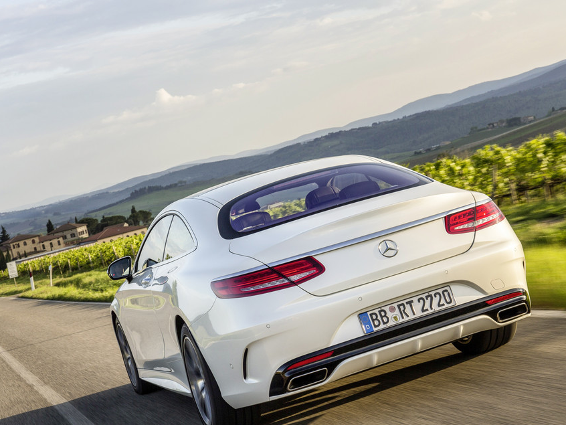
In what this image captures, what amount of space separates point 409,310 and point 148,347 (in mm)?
2589

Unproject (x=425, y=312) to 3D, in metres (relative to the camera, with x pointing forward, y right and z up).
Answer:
(3.95, 0.82, -0.57)

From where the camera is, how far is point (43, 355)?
10645 millimetres

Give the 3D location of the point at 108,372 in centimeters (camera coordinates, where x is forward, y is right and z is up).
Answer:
(800, -203, -185)

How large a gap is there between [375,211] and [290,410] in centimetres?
163

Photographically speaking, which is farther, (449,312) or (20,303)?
(20,303)

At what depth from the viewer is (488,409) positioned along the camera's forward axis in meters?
3.89

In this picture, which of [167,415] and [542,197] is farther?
[542,197]

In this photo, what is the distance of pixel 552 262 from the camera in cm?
777

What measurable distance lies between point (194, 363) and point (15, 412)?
10.1 ft

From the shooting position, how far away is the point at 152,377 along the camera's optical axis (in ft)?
19.1

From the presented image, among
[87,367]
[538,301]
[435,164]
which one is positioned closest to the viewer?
[538,301]

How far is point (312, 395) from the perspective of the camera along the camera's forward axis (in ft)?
16.6

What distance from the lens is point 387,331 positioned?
3.87m

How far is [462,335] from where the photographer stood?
4121 millimetres

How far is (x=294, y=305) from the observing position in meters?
3.77

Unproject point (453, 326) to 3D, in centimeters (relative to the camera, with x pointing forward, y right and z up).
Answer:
(401, 99, -66)

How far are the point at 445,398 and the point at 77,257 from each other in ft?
187

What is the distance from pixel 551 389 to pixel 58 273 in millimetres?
65795

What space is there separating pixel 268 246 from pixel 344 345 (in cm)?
70

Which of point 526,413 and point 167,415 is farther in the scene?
point 167,415

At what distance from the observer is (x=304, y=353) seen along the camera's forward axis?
3.80 metres

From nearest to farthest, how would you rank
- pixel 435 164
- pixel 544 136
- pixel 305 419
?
pixel 305 419 → pixel 544 136 → pixel 435 164
